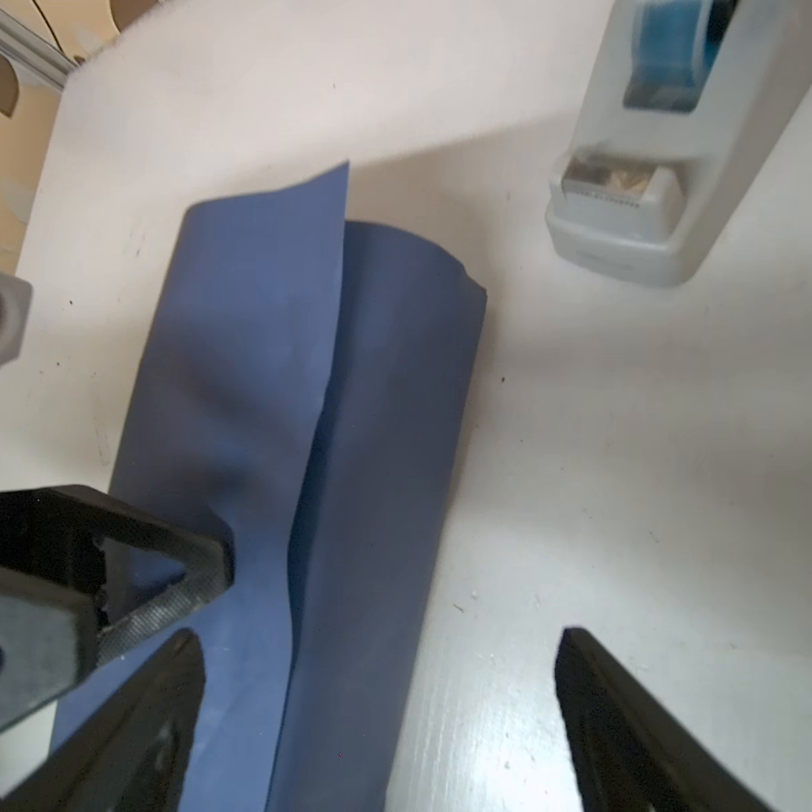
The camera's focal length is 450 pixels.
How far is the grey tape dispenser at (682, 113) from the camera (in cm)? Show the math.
Physical span: about 6.1 cm
Opposite edges: (594, 65), (765, 159)
Apparent span = sqrt((765 - 594)^2 + (159 - 65)^2) = 195 px
Distance from the camera = focal length * physical span / apparent span = 450 * 6.1 / 195 = 14.1 cm
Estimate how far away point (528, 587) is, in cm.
16.8
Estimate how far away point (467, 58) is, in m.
0.228
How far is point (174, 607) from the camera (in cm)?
14.9
